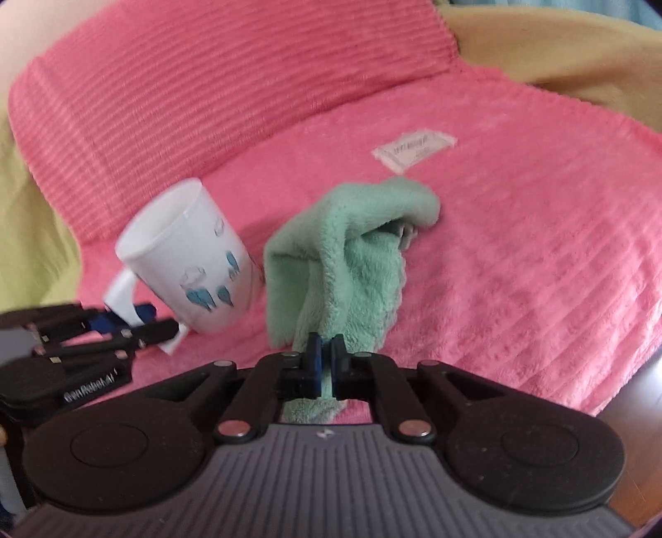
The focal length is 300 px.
Q1. Okay, the point at [201, 122] versus the point at [443, 216]: which one's closer to the camera?
1. the point at [201, 122]
2. the point at [443, 216]
A1. 2

Q2. Depth to the point at [514, 146], please.
1. 316 mm
2. 539 mm
A2. 1

Q3. what is distance of the point at [205, 34] to the camera
1. 223 mm
2. 702 mm
3. 1245 mm
4. 395 mm
A3. 4

Q4. Report the point-to-point distance between the point at [201, 122] and the point at [262, 102].
1. 232 mm
2. 116 mm
A4. 2

Q5. How far off is the point at [138, 372] from whoever took this picture?
1. 286 mm
2. 521 mm
A5. 1

Q6. Is the point at [262, 102] less than 200 mm away from where the picture was taken?
1. Yes
2. No
A6. 2

Q7. What is the distance between the point at [514, 146] and the point at [138, 372], measured point to point?
1. 1032 mm
2. 519 mm
A7. 2

Q8. So how far away from us is the point at [387, 419] in this picture?
1. 61 mm
2. 33 mm
A8. 1

